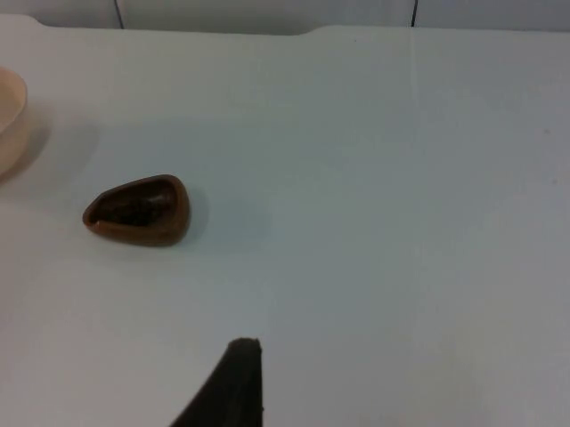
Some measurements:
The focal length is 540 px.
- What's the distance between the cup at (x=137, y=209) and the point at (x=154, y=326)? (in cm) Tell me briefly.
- Looks like 11.1 cm.
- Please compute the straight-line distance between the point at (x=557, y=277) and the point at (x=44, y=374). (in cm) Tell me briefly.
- About 41.8 cm apart.
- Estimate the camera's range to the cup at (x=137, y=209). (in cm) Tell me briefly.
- 48.6 cm, roughly.
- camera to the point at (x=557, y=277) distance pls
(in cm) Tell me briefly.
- The camera is 45.8 cm from the point at (x=557, y=277).
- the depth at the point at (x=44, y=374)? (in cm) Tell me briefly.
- That's 41.4 cm.
